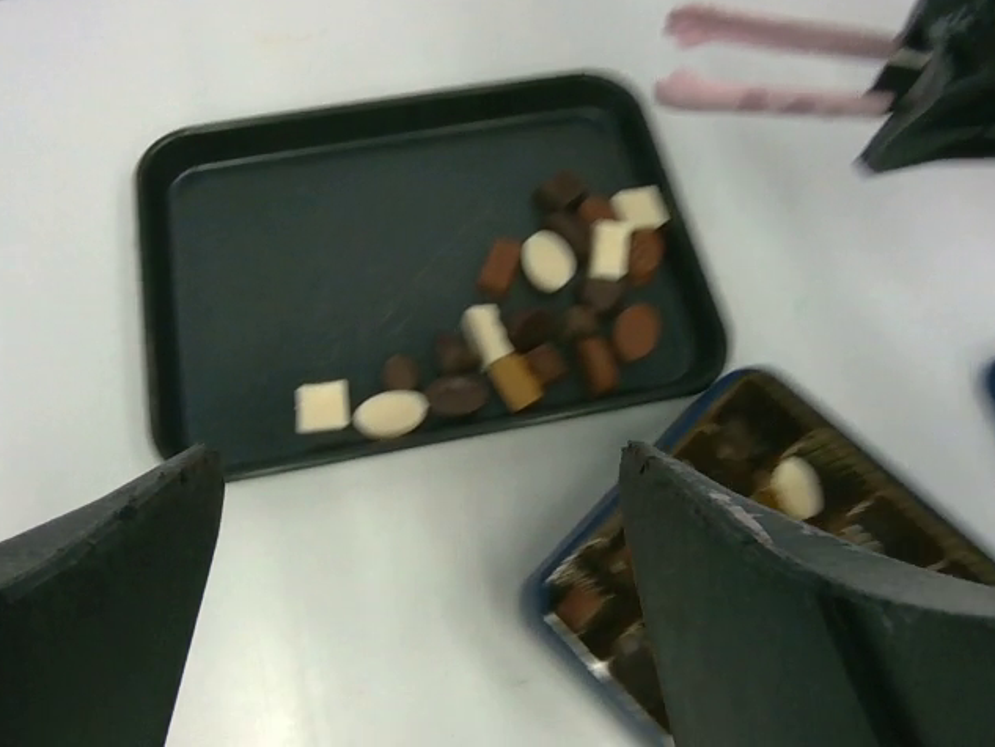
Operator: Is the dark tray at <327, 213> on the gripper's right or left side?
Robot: Going by the photo, left.
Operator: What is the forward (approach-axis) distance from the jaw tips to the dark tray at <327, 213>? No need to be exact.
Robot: It's 29 cm.
